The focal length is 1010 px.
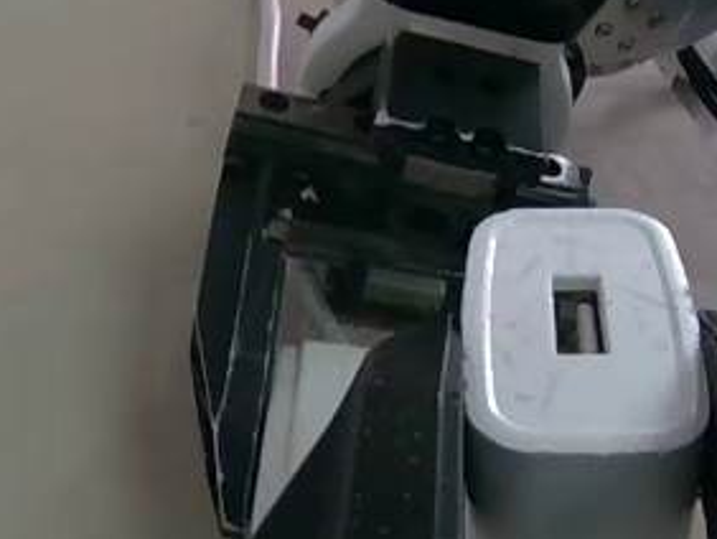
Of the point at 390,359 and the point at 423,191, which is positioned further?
the point at 423,191

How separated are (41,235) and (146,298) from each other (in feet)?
0.119

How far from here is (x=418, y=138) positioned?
7.66 inches

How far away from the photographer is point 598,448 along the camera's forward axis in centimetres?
8.3

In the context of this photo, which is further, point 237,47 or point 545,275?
point 237,47

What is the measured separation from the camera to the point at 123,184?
280 millimetres

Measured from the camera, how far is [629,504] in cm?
8.6

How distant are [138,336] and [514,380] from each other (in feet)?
0.519

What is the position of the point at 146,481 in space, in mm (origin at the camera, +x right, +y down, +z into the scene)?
(-41, 42, 202)

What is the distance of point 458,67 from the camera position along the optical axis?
0.205m

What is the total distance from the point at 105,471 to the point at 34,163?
0.368 feet

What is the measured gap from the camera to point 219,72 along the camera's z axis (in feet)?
1.098

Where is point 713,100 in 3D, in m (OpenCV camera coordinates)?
(0.128, -0.061, 0.351)

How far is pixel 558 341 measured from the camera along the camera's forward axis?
0.316 feet

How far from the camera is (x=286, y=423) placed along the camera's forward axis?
17.4 centimetres

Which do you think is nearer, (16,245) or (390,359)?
(390,359)

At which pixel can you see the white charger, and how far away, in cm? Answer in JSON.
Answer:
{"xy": [578, 461], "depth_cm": 8.4}

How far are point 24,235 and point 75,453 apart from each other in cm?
7.5
